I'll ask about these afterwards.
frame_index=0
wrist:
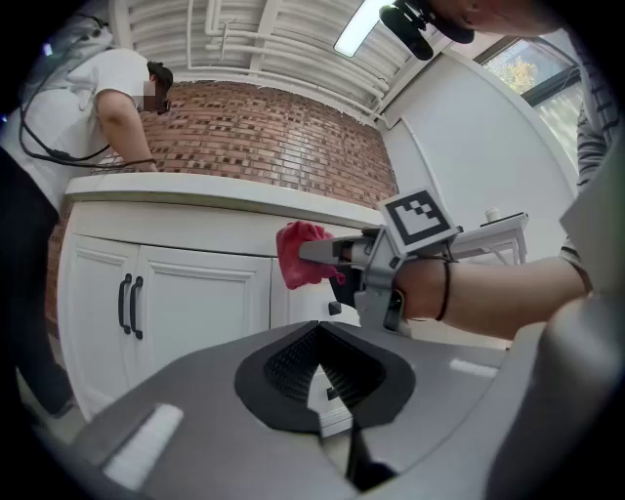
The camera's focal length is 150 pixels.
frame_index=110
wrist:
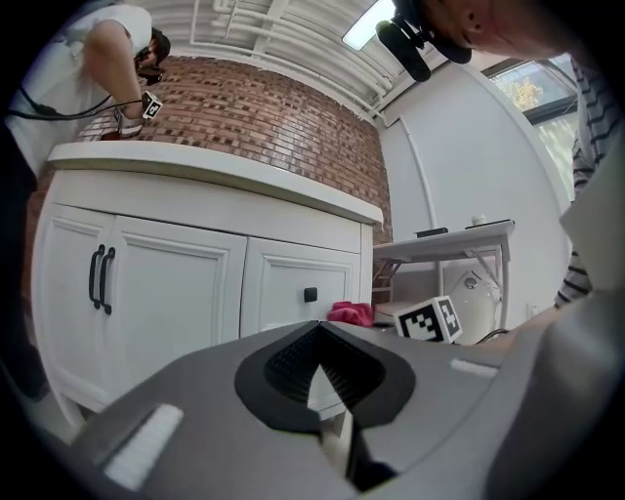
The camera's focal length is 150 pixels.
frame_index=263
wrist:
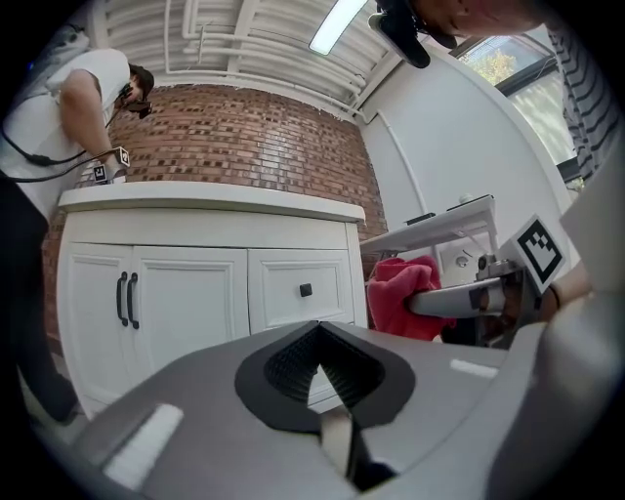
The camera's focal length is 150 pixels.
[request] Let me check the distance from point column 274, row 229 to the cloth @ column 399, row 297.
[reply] 32.2 cm.
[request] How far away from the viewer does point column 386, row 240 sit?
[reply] 69.6 cm.
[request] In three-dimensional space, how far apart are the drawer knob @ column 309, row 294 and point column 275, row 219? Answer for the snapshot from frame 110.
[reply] 17.6 cm.
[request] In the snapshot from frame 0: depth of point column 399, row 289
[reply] 13.6 cm.
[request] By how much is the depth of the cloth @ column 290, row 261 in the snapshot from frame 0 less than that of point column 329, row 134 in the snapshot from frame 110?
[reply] 90.4 cm.
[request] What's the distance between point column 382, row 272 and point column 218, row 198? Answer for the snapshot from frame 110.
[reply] 105.4 cm.
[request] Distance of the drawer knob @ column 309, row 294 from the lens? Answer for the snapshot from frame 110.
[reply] 30.5 cm.
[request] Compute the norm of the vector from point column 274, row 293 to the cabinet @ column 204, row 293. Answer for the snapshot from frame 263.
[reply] 16.2 cm.
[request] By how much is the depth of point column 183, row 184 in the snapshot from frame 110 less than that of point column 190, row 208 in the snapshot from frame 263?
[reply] 7.1 cm.
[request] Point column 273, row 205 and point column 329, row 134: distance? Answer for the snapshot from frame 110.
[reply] 124.5 cm.
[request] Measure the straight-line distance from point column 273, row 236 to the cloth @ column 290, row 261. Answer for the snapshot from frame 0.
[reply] 12.0 cm.
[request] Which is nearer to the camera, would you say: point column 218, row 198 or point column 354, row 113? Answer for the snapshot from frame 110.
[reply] Point column 218, row 198.
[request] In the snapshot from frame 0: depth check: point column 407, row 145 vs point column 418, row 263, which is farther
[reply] Point column 407, row 145.
